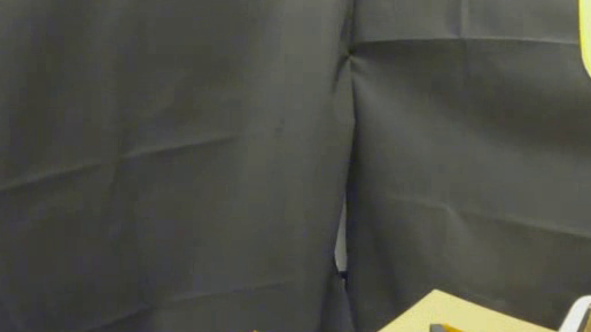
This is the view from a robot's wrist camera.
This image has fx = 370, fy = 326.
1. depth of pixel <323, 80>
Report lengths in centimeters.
About 79.9 cm from the camera.
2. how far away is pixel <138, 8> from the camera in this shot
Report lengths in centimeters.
Pixel <138, 8> sits about 61.2 cm away.
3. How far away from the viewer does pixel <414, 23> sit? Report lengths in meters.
Maybe 0.709 m.
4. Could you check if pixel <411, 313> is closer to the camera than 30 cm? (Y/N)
N
